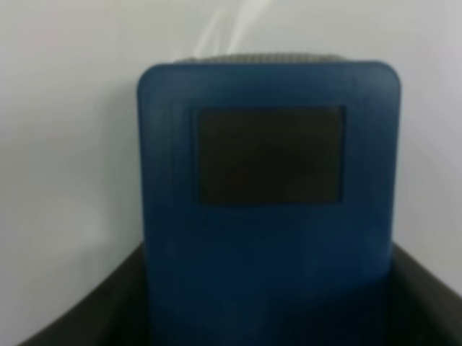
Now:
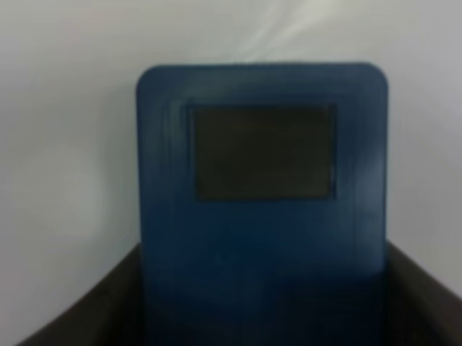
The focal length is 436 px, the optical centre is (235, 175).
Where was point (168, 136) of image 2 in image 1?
moved
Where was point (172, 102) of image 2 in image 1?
moved
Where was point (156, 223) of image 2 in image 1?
moved
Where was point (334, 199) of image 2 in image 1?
moved
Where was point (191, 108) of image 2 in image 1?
moved
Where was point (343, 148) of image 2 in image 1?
moved
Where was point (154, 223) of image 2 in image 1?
moved
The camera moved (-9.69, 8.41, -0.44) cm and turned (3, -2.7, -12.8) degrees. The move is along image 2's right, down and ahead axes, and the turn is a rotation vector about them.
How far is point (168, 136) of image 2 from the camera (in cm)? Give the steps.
Same point in image 1: it moved, so can't triangulate
Depth ≈ 8.6 cm
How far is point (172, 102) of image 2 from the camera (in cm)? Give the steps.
Same point in image 1: it moved, so can't triangulate
Depth ≈ 8.5 cm
